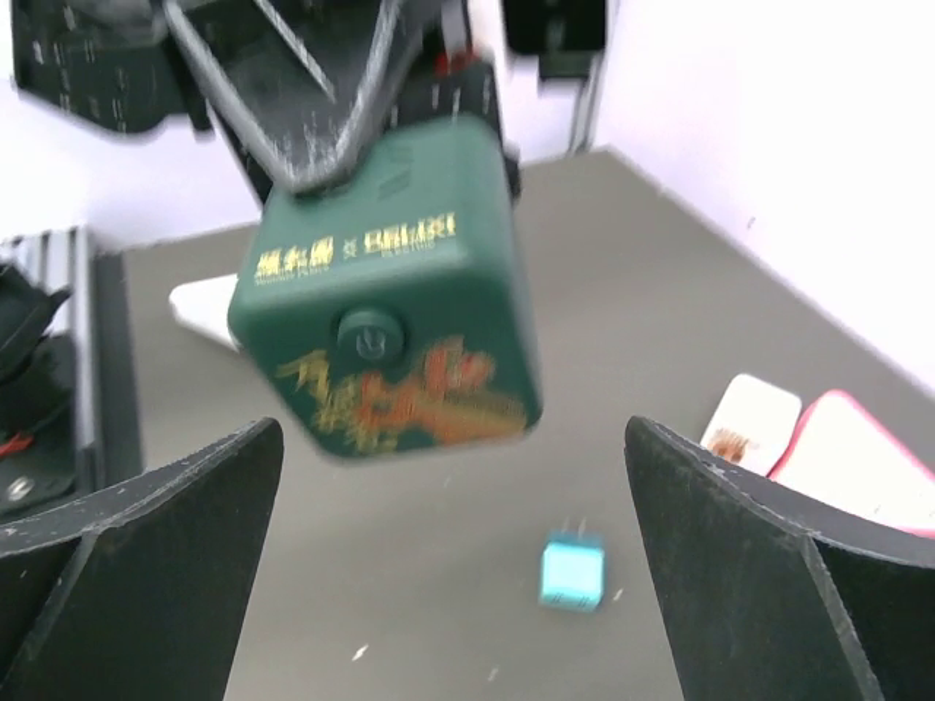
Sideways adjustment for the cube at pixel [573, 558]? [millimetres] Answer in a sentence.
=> The side-to-side move that centers the gripper on the cube at pixel [573, 558] is 79 millimeters to the right.
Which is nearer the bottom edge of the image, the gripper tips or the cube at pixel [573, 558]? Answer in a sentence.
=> The cube at pixel [573, 558] is nearer the bottom of the image than the gripper tips.
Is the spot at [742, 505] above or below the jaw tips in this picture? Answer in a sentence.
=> The spot at [742, 505] appears below the jaw tips in the picture.
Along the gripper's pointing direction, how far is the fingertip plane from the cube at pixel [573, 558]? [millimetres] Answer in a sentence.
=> The forward offset of the cube at pixel [573, 558] from the gripper's fingertips along the gripper's axis is 69 millimeters.
